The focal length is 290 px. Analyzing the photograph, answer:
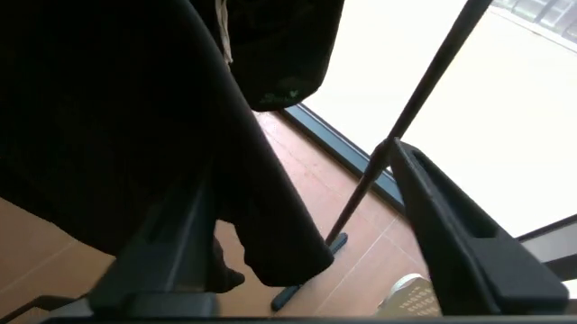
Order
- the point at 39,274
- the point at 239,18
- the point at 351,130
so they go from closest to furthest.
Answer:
the point at 239,18
the point at 39,274
the point at 351,130

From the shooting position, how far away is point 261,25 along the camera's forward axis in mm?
525

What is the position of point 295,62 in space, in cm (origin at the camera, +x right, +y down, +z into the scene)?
(1.3, -21.1, 62.0)

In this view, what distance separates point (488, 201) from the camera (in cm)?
116.7

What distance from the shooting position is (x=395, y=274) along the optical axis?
3.902ft

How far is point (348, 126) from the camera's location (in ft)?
5.117

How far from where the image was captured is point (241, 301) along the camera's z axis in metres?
1.069

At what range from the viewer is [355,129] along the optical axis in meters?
1.541

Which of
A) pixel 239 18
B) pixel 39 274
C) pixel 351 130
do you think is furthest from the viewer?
pixel 351 130

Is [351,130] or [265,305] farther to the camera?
[351,130]

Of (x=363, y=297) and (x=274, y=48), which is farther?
(x=363, y=297)

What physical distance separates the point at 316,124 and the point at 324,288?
2.640 feet

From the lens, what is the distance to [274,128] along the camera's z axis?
155.6 cm

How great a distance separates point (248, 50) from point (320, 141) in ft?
3.198

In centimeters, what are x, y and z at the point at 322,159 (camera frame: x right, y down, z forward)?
(16.8, -1.0, 147.2)

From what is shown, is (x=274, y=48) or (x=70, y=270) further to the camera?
(x=70, y=270)

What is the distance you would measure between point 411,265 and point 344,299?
0.331 metres

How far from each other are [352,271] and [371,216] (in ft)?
0.882

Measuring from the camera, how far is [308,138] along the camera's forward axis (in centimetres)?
153.7

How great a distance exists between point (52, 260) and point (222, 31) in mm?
1118

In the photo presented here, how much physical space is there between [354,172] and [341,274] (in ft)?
1.628

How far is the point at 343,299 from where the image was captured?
3.648ft

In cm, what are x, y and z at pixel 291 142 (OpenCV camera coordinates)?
(1.4, -9.9, 151.5)
